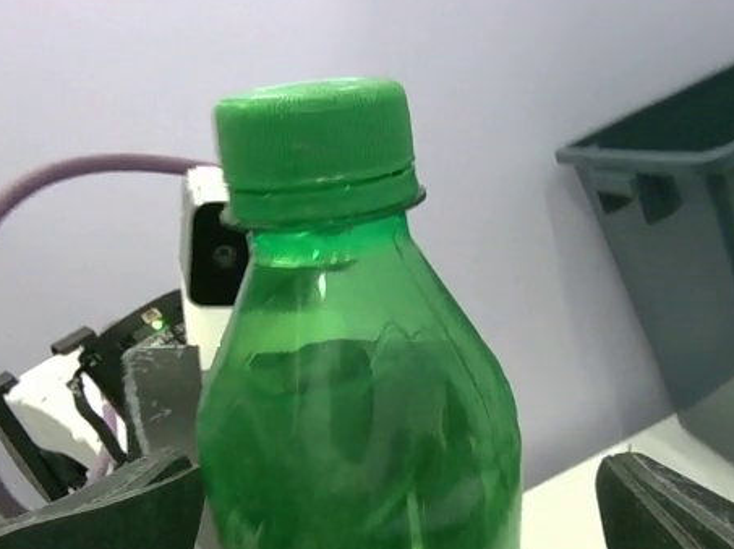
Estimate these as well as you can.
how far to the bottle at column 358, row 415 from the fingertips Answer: Estimated at 0.050 meters.
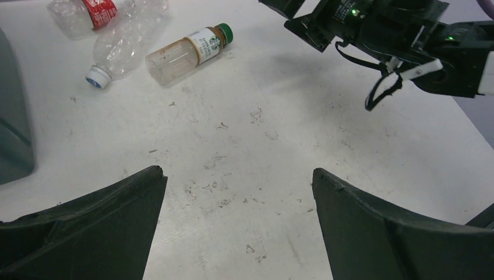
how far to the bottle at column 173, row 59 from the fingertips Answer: Estimated at 0.333 meters.
